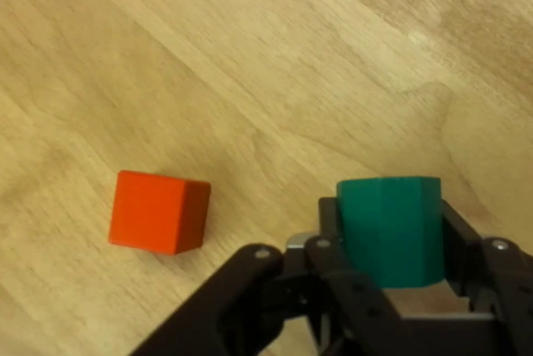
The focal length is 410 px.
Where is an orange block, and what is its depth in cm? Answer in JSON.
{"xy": [147, 211], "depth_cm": 17.6}
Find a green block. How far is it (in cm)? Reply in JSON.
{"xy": [390, 227], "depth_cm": 13.9}
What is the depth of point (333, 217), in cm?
14.5
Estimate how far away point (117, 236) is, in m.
0.18
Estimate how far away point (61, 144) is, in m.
0.22
